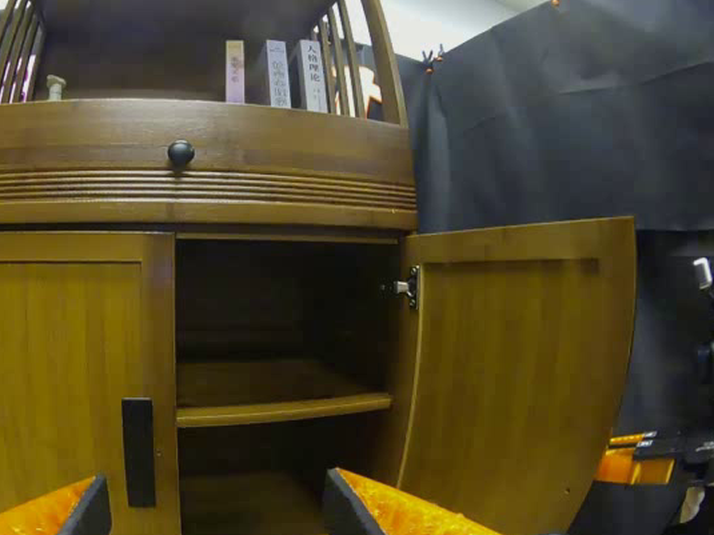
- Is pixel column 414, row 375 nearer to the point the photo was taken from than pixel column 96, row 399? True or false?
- false
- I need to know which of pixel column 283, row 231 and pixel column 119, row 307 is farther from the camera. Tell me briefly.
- Pixel column 283, row 231 is the more distant one.
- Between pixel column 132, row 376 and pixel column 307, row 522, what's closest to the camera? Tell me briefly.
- Pixel column 132, row 376 is nearer.
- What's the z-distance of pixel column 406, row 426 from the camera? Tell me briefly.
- It's roughly 46.5 cm from the lens.
